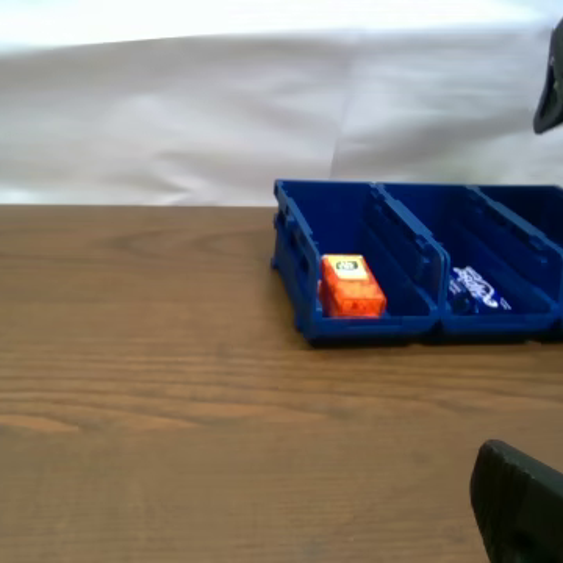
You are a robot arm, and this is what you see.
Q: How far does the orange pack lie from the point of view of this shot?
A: about 0.389 m
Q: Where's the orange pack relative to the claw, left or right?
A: right
